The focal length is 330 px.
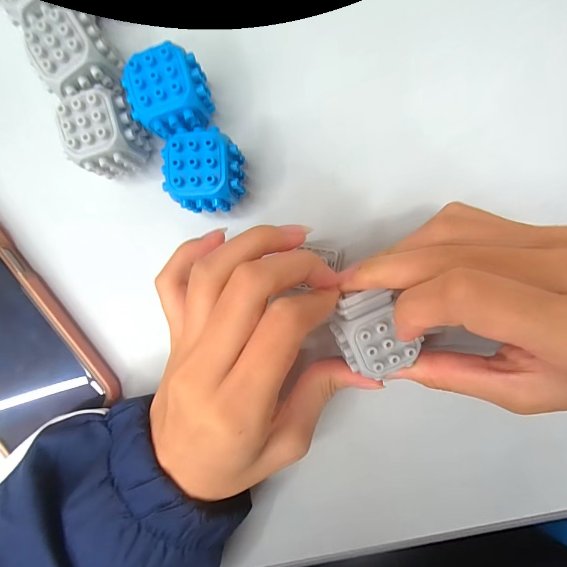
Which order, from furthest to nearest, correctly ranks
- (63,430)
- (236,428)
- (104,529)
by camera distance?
(63,430), (104,529), (236,428)

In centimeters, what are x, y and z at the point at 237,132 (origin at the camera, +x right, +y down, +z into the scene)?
(-2.6, -8.4, 18.6)

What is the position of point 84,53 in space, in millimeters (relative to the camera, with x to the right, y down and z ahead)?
(-94, -109, 158)

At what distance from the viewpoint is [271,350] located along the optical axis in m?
0.12

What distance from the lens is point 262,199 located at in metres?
0.19

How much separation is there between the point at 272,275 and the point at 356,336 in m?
0.05

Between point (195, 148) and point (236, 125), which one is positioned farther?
point (236, 125)

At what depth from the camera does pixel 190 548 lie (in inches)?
6.12

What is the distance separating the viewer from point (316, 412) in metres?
0.16

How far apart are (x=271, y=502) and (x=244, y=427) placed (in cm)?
11.0

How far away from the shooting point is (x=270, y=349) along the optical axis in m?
0.12

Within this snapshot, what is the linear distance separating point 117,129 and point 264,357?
13.0 centimetres

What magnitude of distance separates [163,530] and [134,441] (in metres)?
0.04

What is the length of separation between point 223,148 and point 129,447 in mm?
149

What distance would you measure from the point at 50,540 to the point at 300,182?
21.6cm

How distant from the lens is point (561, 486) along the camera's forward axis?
179 millimetres

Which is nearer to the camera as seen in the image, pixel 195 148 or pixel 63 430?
pixel 195 148

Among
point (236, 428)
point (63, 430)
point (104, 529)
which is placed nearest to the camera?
point (236, 428)

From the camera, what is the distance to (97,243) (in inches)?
9.07

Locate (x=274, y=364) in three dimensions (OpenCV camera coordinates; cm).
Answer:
(-0.3, 2.9, 12.1)

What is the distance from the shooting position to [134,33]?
0.19 m

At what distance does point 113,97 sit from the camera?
162 millimetres

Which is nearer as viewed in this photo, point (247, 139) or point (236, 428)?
point (236, 428)
